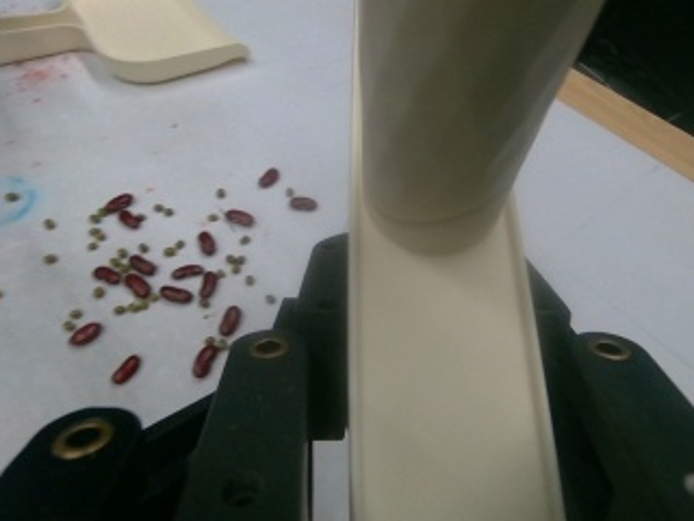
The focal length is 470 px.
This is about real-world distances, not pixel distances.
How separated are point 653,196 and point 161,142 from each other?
0.336 meters

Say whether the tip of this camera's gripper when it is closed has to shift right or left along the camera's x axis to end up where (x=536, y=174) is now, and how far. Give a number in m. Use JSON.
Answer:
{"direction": "right", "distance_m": 0.117}

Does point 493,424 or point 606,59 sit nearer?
point 493,424

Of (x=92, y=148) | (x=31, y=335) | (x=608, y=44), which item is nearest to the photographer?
(x=31, y=335)

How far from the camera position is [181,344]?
0.225 m

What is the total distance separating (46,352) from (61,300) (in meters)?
0.028

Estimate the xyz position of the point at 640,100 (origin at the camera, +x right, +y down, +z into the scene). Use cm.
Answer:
(103.4, -56.1, 158.9)

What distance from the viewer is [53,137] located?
1.017ft

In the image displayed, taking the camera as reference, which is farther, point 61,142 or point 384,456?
point 61,142

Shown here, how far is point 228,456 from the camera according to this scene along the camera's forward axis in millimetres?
54

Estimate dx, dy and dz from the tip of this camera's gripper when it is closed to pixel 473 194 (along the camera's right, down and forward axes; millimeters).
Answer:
(7, -18, -30)

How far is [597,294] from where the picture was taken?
25.9 cm

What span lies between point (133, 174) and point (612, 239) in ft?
0.983

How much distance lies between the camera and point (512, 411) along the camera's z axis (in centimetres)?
6.8

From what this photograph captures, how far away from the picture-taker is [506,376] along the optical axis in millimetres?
71

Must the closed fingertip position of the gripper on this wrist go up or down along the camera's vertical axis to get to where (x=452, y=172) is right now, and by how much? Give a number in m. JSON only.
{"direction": "up", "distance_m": 0.021}

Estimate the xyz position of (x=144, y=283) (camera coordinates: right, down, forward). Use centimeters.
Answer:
(-10.1, 1.1, 24.3)

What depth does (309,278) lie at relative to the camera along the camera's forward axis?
92mm

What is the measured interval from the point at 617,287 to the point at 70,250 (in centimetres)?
30.2

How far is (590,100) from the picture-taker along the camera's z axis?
415mm

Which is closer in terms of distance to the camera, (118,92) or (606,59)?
(118,92)

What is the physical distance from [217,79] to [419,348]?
344mm

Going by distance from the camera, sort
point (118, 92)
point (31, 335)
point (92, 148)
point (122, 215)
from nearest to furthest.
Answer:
point (31, 335) → point (122, 215) → point (92, 148) → point (118, 92)

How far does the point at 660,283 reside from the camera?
26.7cm

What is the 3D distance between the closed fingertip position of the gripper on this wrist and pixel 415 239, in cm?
2.6

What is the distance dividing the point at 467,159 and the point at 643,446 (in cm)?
4.6

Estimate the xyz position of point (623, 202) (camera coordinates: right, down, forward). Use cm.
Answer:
(18.8, -3.9, 30.8)
